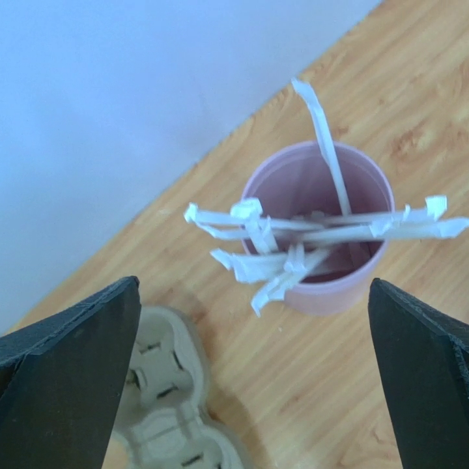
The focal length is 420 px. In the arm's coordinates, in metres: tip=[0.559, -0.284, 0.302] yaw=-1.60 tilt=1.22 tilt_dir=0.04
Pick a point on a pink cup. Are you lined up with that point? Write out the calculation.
Pink cup: pixel (291, 181)
Going straight down, the gripper lands at: (307, 352)
Offset right in the picture: about -0.002 m
Offset up in the picture: about 0.120 m
Picture right, in the arm's axes = (cos(yaw), sin(yaw)) = (cos(-1.60), sin(-1.60)) = (-0.029, -1.000)
Picture up, in the arm's axes = (-sin(yaw), cos(yaw)) = (1.000, -0.029)
Move = offset right * picture right + offset up * picture up = -0.002 * (-0.029, -1.000) + 0.120 * (1.000, -0.029) = (0.120, -0.001) m
Target = tip + move = (0.559, -0.284) + (0.120, -0.001) = (0.679, -0.285) m
Length of the move = sqrt(0.120^2 + (-0.001)^2) = 0.120 m
Lined up (within 0.02 m)? 0.120 >= 0.02, so no
